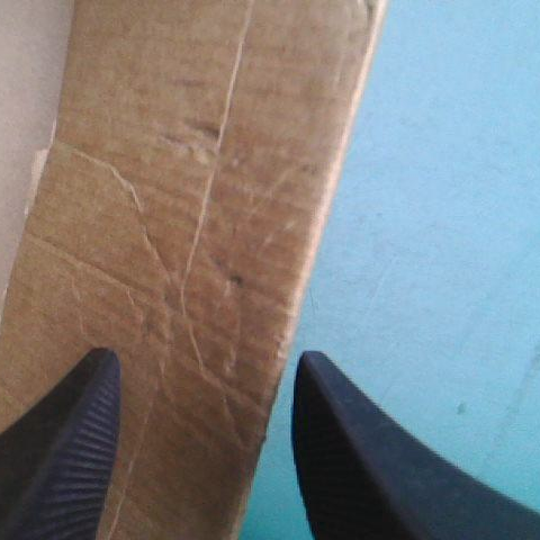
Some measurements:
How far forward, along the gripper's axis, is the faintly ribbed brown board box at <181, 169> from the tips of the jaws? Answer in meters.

0.033 meters

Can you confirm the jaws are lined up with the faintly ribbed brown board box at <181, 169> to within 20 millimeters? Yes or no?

no

